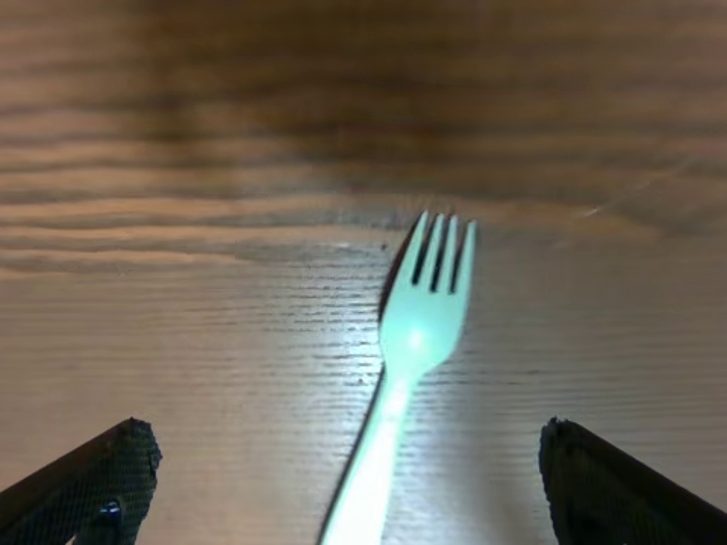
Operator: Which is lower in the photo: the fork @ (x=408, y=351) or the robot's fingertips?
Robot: the robot's fingertips
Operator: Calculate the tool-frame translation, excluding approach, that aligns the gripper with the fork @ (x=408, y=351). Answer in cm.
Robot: right 2.2 / down 2.2
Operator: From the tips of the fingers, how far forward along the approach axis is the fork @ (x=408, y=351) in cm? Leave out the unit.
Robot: 6.3
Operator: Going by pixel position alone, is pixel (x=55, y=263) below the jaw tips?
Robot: no
